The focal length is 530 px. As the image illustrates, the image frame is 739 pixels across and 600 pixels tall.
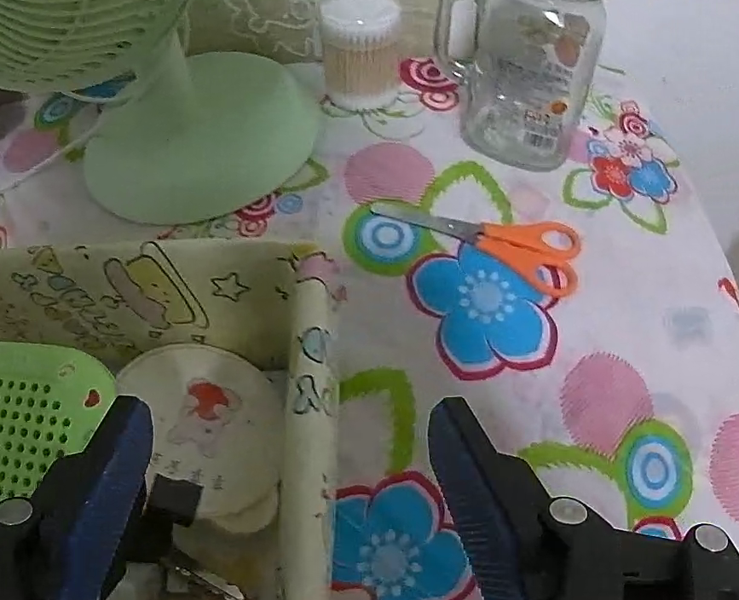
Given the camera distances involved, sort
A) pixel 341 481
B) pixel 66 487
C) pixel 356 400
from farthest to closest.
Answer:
1. pixel 356 400
2. pixel 341 481
3. pixel 66 487

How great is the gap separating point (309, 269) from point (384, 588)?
138 millimetres

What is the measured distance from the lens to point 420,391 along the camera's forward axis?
0.25 metres

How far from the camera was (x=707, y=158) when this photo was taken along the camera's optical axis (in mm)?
515

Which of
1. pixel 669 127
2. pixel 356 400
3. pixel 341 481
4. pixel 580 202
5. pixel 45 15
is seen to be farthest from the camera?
pixel 669 127

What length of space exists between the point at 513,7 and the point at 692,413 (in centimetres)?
23.4

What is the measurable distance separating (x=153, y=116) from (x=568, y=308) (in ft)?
0.93

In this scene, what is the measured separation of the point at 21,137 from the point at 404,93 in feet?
1.06

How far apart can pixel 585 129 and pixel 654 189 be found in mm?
70

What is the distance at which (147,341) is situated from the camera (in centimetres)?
21.0

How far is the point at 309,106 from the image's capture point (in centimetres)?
34.6

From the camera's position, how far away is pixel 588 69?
0.26 meters

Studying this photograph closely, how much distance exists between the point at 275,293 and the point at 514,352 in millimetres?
131

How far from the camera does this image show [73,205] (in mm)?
316

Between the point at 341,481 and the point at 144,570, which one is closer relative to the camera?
the point at 144,570

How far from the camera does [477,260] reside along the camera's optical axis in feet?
0.95

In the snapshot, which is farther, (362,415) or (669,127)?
(669,127)

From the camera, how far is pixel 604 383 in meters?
0.25

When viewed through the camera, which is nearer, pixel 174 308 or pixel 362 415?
pixel 174 308

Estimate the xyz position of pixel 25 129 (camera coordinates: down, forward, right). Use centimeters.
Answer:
(-14.7, 36.6, -29.4)

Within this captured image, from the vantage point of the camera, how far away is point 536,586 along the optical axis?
68 mm

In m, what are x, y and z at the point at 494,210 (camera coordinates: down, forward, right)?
(-0.053, 0.310, 0.077)

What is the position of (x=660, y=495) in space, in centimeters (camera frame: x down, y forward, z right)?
(9.5, 21.7, 14.5)
